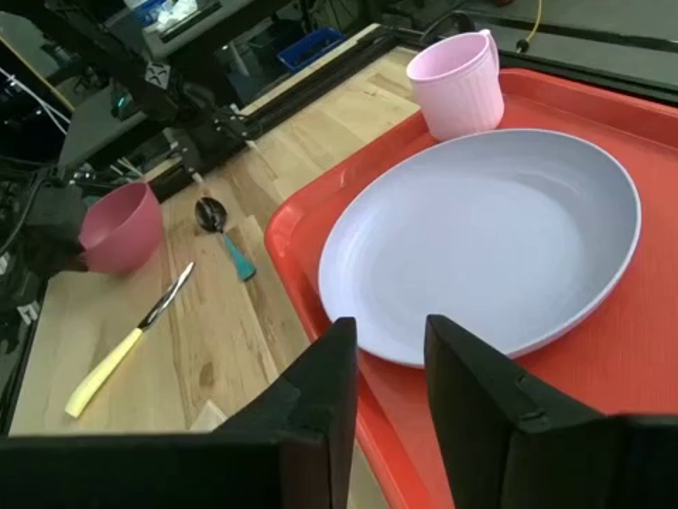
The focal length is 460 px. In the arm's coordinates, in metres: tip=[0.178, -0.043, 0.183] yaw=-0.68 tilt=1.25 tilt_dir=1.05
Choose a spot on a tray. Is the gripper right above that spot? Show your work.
Tray: at (677, 351)
Spot straight below the gripper: below the picture
Offset right in the picture ≈ 0.106 m
Offset up in the picture ≈ 0.095 m
Picture right, in the arm's axes = (cos(yaw), sin(yaw)) = (cos(-0.68), sin(-0.68)) = (0.778, -0.629)
Picture up, in the arm's axes = (-sin(yaw), cos(yaw)) = (0.629, 0.778)
Move = offset right × picture right + offset up × picture up = 0.106 × (0.778, -0.629) + 0.095 × (0.629, 0.778) = (0.142, 0.007) m
New position = tip + move = (0.178, -0.043) + (0.142, 0.007) = (0.320, -0.036) m
Distance to move = √(0.142² + 0.007²) = 0.142 m
Lined up (within 0.02 m)? 0.142 ≥ 0.02, so no
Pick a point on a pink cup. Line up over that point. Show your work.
Pink cup: at (464, 119)
Spot straight below the gripper: below the picture
Offset right in the picture ≈ 0.046 m
Offset up in the picture ≈ 0.371 m
Picture right, in the arm's axes = (cos(yaw), sin(yaw)) = (cos(-0.68), sin(-0.68)) = (0.778, -0.629)
Picture up, in the arm's axes = (-sin(yaw), cos(yaw)) = (0.629, 0.778)
Move = offset right × picture right + offset up × picture up = 0.046 × (0.778, -0.629) + 0.371 × (0.629, 0.778) = (0.269, 0.260) m
New position = tip + move = (0.178, -0.043) + (0.269, 0.260) = (0.447, 0.217) m
Distance to move = √(0.269² + 0.260²) = 0.374 m
Lined up before the move (within 0.02 m)? 0.374 ≥ 0.02, so no
